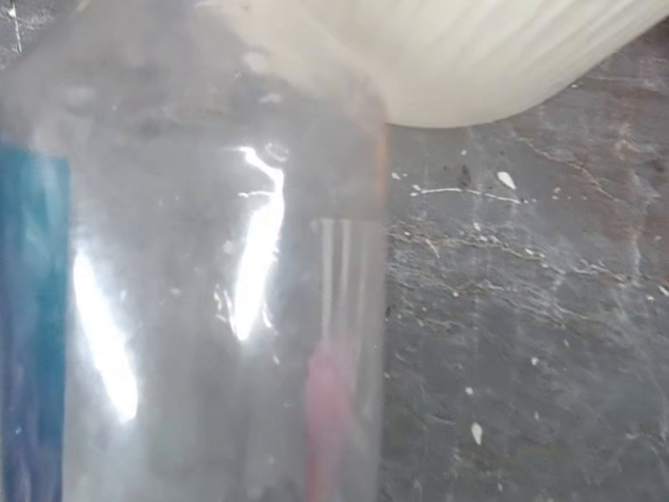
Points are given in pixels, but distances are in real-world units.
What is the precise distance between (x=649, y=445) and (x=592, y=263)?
68 mm

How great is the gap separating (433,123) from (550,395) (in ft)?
0.38

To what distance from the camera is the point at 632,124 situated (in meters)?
0.30

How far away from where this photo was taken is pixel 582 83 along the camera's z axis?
0.30 meters

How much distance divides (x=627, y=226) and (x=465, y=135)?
0.08 meters

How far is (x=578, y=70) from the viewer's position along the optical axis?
0.817ft

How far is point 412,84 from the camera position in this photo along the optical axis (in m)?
0.23

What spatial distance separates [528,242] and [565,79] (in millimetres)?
66

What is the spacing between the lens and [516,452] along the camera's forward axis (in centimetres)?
24.7

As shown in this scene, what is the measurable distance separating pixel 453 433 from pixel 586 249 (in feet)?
0.32

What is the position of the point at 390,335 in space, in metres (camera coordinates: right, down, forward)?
(0.020, 0.032, 0.245)

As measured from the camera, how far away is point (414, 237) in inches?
10.15

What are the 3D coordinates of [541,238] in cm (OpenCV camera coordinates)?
(8.6, -0.7, 27.3)

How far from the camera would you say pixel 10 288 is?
0.227 ft

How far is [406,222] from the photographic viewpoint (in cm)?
25.9

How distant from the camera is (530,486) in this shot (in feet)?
0.80

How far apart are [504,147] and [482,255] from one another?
2.05 inches

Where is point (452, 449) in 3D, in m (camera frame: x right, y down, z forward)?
(0.041, 0.071, 0.240)
